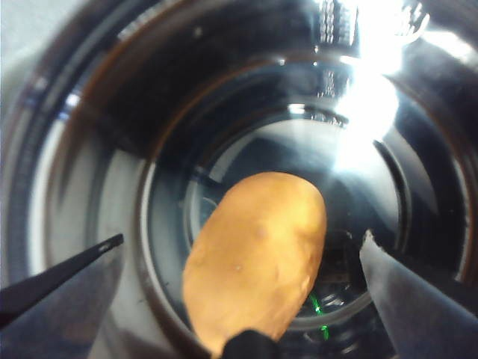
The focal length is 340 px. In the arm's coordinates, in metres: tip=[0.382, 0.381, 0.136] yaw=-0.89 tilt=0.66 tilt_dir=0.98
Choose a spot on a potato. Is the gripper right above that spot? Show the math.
Potato: at (258, 254)
Spot straight below the gripper: (247, 244)
Offset right in the picture ~ 0.005 m
Offset up in the picture ~ -0.004 m
Picture right, in the arm's axes = (cos(yaw), sin(yaw)) = (cos(-0.89), sin(-0.89)) = (0.629, -0.777)
Picture up, in the arm's axes = (-sin(yaw), cos(yaw)) = (0.777, 0.629)
Move = offset right * picture right + offset up * picture up = 0.005 * (0.629, -0.777) + (-0.004) * (0.777, 0.629) = (0.000, -0.006) m
Goal = tip + move = (0.382, 0.381) + (0.000, -0.006) = (0.382, 0.375) m
Distance to move = sqrt(0.000**2 + (-0.006)**2) = 0.006 m
Lined up (within 0.02 m)? 0.006 < 0.02, so yes
